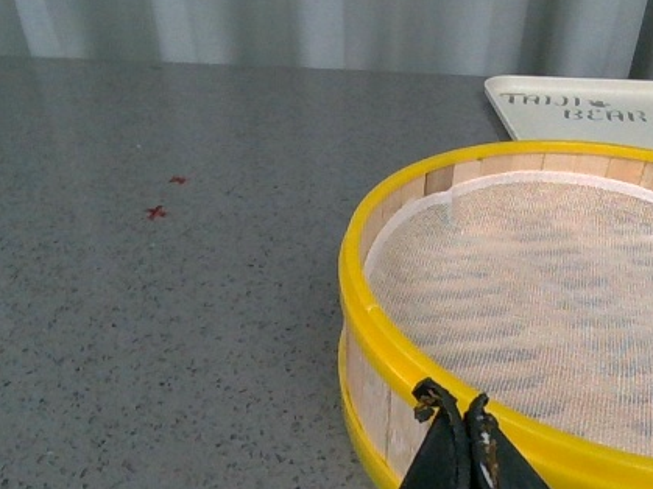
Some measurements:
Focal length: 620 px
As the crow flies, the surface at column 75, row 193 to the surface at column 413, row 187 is 23.9 cm.
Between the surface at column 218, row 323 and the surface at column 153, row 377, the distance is 4.3 cm.
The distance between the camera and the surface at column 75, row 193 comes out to 41.7 cm.
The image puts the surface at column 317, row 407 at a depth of 24.4 cm.
